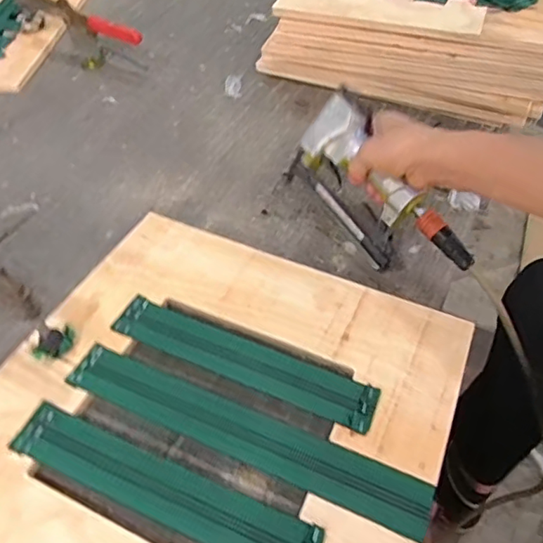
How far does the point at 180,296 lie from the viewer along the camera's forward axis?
0.62 meters

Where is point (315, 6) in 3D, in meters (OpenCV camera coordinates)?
(0.064, -0.380, 0.734)

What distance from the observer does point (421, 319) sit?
0.57m

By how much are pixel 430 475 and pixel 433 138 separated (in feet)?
1.02

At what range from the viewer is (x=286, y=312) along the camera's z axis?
1.948 ft

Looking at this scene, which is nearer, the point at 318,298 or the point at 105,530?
the point at 105,530

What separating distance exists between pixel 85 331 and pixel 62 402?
0.246 ft

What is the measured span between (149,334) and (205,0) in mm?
797

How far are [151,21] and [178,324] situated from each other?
73.3cm

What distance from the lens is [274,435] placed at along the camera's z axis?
20.36 inches

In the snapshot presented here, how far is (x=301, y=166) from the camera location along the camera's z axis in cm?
66.6

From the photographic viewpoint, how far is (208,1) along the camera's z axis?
3.534ft

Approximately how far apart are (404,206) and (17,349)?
1.423ft

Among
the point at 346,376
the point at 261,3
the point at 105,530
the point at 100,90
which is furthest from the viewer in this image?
the point at 261,3

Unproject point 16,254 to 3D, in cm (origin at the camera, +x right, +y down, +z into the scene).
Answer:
(-31.1, -2.5, 70.7)

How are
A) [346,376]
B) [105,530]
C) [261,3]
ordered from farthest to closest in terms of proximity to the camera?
[261,3]
[346,376]
[105,530]

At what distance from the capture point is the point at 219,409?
0.54 meters

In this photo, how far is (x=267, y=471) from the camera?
0.50 meters

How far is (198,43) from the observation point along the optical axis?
995mm

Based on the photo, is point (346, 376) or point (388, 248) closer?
point (346, 376)

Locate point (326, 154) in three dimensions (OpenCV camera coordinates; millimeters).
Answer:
(68, -143, 640)

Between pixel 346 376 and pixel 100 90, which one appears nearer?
pixel 346 376

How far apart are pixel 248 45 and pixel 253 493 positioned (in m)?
0.78
